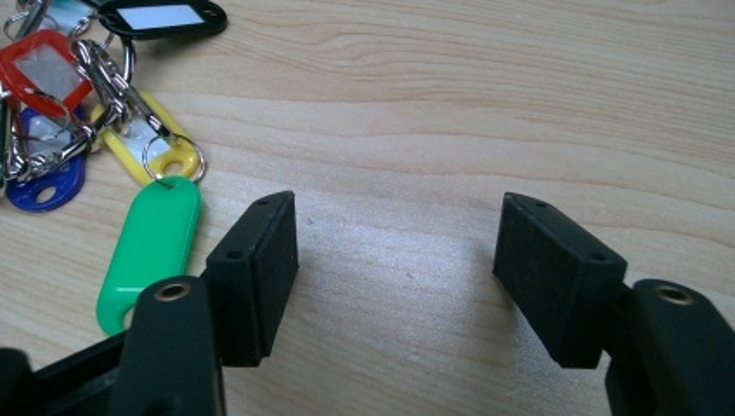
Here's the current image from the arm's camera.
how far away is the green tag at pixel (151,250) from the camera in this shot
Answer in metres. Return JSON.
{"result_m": 0.104}
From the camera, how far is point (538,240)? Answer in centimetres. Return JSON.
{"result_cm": 7.7}
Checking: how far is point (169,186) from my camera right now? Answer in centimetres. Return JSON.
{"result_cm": 11.5}
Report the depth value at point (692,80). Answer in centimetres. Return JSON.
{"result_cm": 14.7}
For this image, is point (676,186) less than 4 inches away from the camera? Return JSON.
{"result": false}
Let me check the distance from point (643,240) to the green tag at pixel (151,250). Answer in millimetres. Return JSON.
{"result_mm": 145}
